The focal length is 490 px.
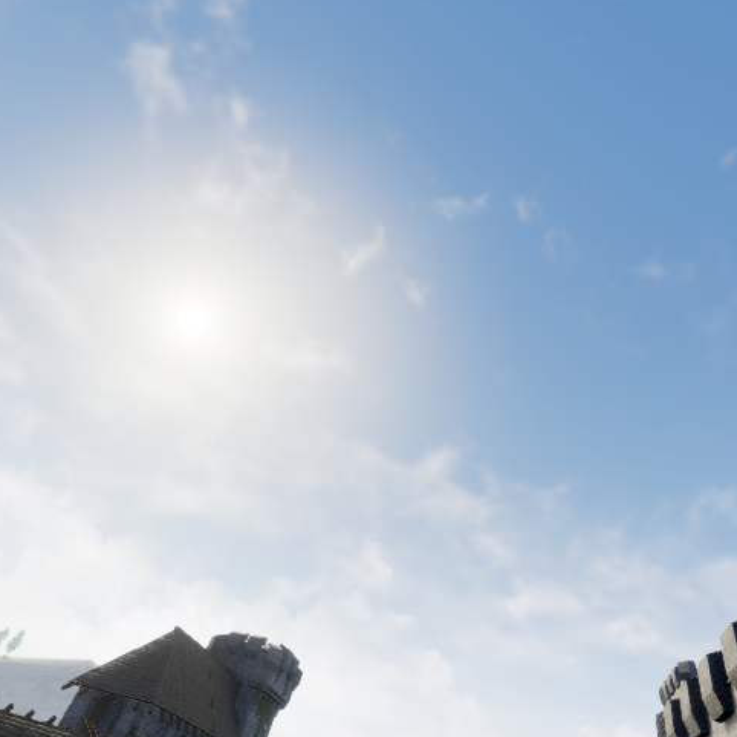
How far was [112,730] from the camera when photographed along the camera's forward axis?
32723 mm

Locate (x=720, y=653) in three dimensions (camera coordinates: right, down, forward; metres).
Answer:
(12.93, 10.46, 16.37)

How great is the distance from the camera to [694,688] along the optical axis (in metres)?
18.1

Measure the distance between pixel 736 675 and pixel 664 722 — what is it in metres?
10.7

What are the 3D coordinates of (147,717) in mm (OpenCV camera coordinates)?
(-14416, 23458, 33062)

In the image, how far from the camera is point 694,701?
17803 millimetres

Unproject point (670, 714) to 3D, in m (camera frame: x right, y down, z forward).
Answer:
(13.53, 15.47, 20.04)

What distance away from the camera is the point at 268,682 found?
46338mm

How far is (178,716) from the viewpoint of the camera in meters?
34.9

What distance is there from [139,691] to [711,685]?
34615 mm

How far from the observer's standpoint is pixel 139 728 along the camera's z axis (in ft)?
106

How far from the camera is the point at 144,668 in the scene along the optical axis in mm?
35947

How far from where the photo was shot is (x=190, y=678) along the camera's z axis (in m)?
38.9

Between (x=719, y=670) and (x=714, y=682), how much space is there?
0.50m

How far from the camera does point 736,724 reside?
1484cm

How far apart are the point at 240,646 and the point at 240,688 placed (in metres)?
3.72
